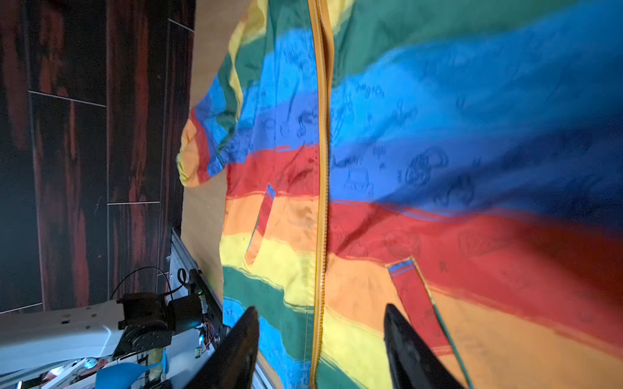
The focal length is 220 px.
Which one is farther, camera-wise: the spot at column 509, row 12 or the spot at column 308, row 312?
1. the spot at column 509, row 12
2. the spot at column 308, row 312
2
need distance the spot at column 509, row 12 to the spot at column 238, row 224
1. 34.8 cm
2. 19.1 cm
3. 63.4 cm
1
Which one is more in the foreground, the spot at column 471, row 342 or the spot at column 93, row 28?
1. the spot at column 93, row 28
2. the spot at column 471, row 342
2
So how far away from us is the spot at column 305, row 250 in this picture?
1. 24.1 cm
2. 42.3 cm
1
